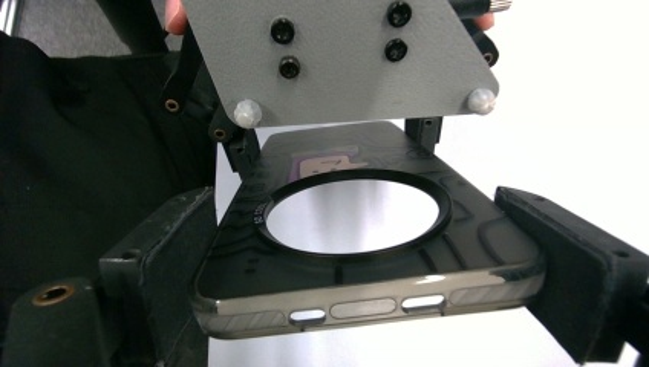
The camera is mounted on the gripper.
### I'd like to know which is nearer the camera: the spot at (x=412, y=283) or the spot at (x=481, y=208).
spot at (x=412, y=283)

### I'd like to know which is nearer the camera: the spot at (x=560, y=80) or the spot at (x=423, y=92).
spot at (x=423, y=92)

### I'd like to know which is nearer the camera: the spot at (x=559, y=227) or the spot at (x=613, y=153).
spot at (x=559, y=227)

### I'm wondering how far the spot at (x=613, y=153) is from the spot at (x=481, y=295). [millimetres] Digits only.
246

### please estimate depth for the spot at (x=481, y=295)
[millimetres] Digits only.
69

